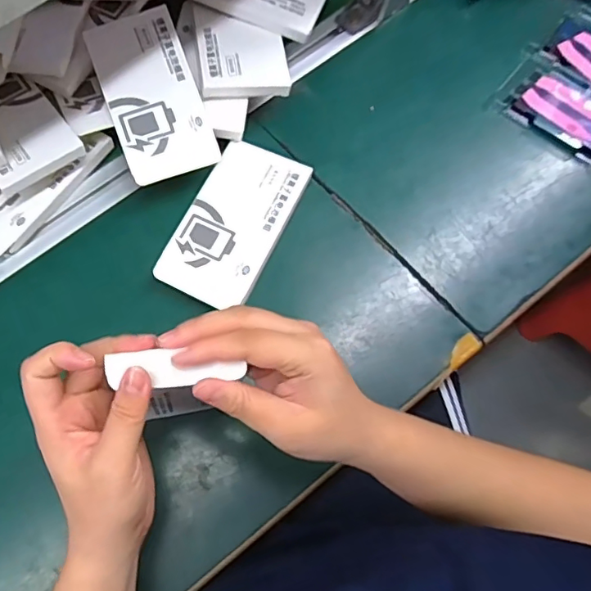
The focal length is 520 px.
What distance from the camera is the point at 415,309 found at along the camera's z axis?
47.2 centimetres

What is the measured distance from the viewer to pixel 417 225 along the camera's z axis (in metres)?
0.500

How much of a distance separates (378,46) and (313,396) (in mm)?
429

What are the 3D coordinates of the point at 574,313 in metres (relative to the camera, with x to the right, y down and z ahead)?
(0.517, 0.040, 1.160)

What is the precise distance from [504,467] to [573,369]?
959mm

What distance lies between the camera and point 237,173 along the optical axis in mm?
475

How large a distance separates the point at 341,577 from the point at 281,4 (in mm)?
483

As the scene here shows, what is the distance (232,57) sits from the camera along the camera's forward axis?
0.489 m

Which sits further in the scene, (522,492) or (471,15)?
(471,15)

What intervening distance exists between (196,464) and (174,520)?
44mm

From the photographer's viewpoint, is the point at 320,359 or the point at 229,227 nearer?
the point at 320,359

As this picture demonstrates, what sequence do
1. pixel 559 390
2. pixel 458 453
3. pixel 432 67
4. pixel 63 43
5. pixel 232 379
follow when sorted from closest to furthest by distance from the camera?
pixel 232 379
pixel 458 453
pixel 63 43
pixel 432 67
pixel 559 390

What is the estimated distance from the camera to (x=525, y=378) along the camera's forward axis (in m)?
1.294

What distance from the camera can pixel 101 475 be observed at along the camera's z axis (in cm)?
25.6

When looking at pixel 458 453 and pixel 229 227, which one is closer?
pixel 458 453

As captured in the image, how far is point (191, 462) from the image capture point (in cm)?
39.2

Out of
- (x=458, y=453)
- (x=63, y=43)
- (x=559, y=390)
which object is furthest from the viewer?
(x=559, y=390)

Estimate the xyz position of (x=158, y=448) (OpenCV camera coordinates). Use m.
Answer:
(-0.110, 0.121, 0.388)

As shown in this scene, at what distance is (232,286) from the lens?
438 mm

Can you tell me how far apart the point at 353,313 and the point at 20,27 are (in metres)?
0.392

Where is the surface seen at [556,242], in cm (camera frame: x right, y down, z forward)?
(21.4, -4.3, 51.5)

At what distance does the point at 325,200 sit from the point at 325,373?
0.788 feet

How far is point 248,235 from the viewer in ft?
1.498
